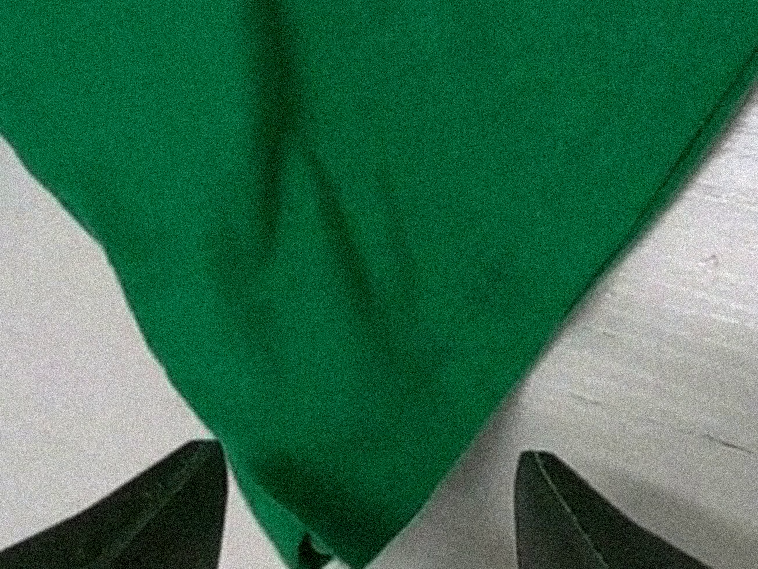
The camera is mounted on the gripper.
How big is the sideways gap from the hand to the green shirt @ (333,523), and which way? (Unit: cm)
Left 0.8 centimeters
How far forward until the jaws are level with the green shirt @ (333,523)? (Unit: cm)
1.1 centimeters
